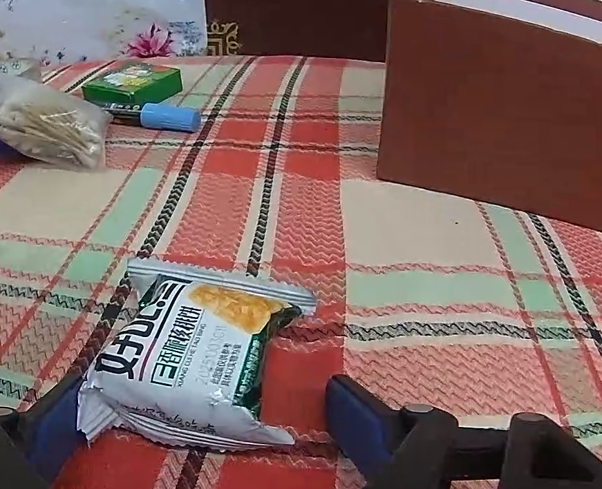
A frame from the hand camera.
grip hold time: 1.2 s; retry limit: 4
Input: What's the depth to the plaid-covered desk located at (446, 318)? A rough figure will do.
Output: The range from the camera to the plaid-covered desk located at (446, 318) is 20 centimetres.
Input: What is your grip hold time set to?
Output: The grip hold time is set to 1.2 s.
Input: Find the distance between pixel (339, 271) and the camera. A rough figure will do.
Output: The scene depth at pixel (339, 271) is 22 centimetres.
Input: Is it the case that the snack packet located at (197, 352) is closer to the camera than the brown box located at (549, 124)?
Output: yes
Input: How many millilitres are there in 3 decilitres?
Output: There are 300 millilitres in 3 decilitres.
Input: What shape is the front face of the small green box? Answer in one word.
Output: Rectangular
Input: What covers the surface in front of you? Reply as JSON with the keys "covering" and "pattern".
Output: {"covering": "cloth", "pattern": "plaid"}
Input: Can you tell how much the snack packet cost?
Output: No, I can't tell the price of the snack packet from what I see.
Input: Tell me how far into the scene pixel (548, 219) sits, measured from the camera. A rough figure will do.
Output: Pixel (548, 219) sits 27 centimetres from the camera.
